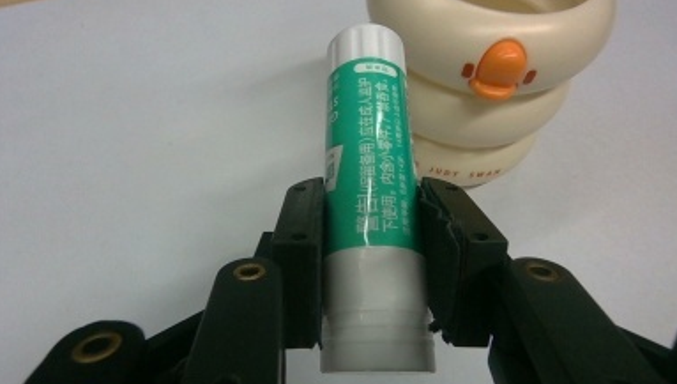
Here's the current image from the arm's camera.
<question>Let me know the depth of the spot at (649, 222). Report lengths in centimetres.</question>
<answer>Its depth is about 20.8 centimetres.</answer>
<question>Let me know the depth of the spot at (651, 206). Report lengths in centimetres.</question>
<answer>Its depth is about 21.3 centimetres.</answer>
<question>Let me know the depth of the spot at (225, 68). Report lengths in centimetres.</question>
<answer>Its depth is about 26.0 centimetres.</answer>
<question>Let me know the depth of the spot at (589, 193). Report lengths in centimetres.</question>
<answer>Its depth is about 21.6 centimetres.</answer>
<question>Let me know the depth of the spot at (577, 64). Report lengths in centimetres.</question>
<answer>Its depth is about 14.5 centimetres.</answer>
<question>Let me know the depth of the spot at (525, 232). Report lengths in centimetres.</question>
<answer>Its depth is about 20.0 centimetres.</answer>
